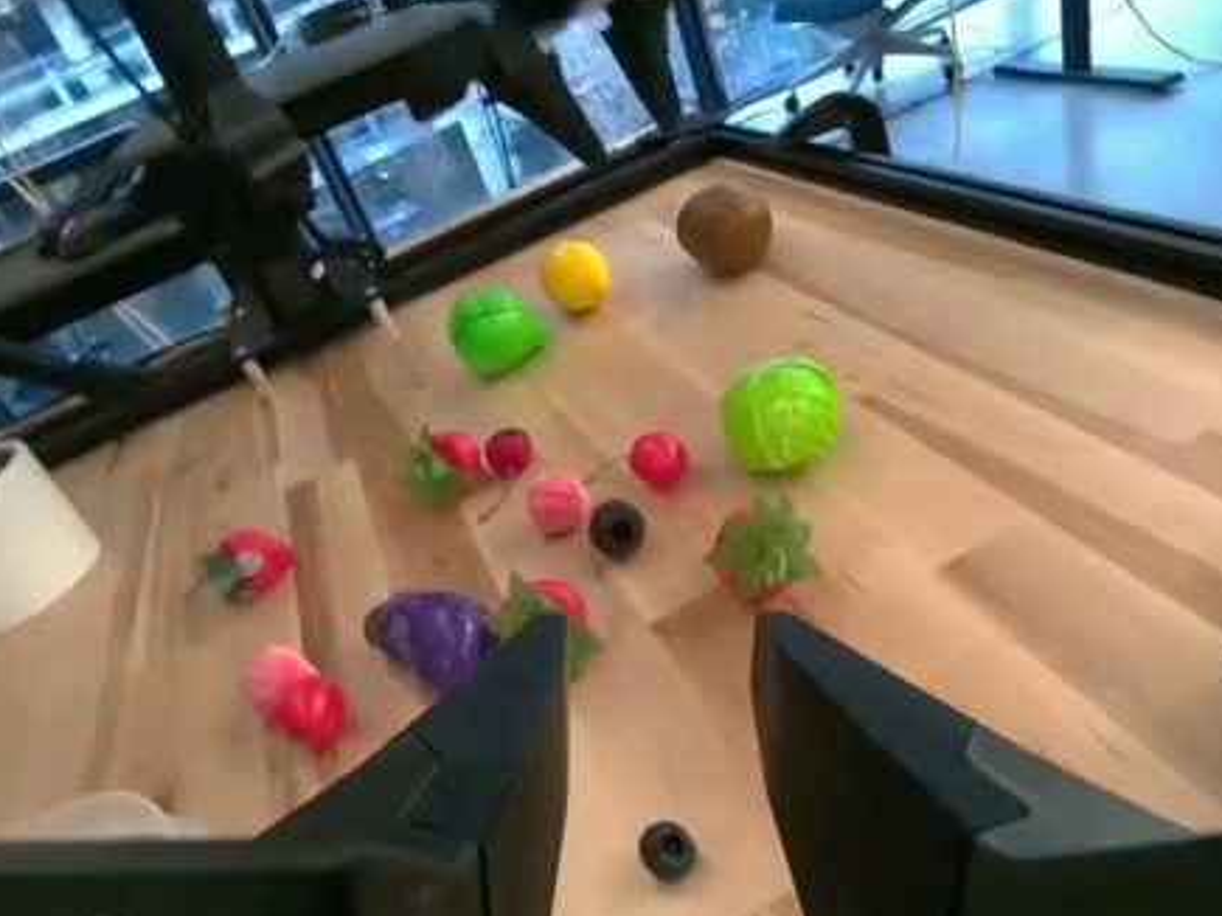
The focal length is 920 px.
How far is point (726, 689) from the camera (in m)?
0.299
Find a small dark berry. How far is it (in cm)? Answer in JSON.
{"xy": [619, 524], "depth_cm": 36.8}
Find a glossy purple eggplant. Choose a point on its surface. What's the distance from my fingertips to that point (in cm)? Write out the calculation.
Where the fingertips would meet: at (675, 653), depth ≈ 10.9 cm
Glossy purple eggplant: at (428, 622), depth ≈ 33.6 cm
Forward = object depth − fingertip depth = 33.6 − 10.9 = 22.7 cm
Right of the fingertips ≈ -6.9 cm
Down from the fingertips ≈ 2.7 cm
Total distance = √(forward² + right² + down²) = √(22.7² + (-6.9)² + 2.7²) = 23.9 cm
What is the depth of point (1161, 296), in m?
0.391
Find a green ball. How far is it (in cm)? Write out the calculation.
Location: (782, 406)
Edge pixels: (723, 414), (838, 414)
Span in pixels = 838 − 723 = 115 px
Real span ≈ 4.5 cm
Distance from the camera = focal length × real span / span in pixels = 920 × 4.5 / 115 = 36.0 cm
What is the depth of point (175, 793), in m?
0.348
